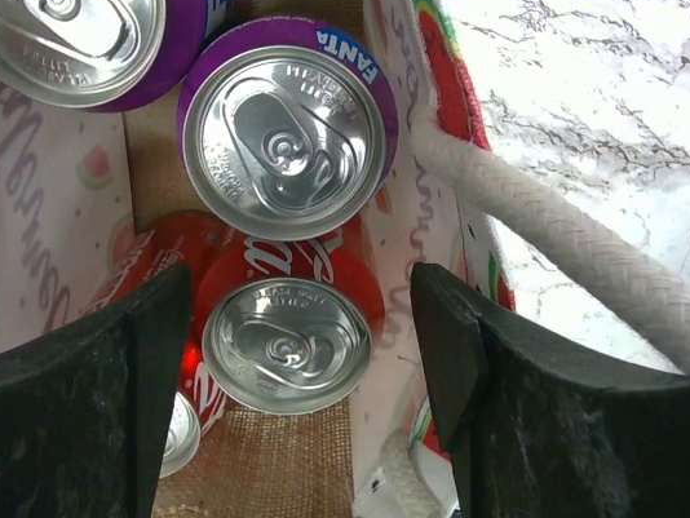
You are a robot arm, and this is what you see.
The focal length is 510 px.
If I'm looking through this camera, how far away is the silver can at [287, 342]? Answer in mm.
It's roughly 160 mm from the lens.

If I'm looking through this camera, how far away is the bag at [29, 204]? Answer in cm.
It's roughly 18 cm from the lens.

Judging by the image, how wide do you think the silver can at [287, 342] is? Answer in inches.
2 in wide.

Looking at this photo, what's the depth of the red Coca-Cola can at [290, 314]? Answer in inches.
About 6 in from the camera.

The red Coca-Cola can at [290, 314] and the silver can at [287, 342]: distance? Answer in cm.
1 cm or so.

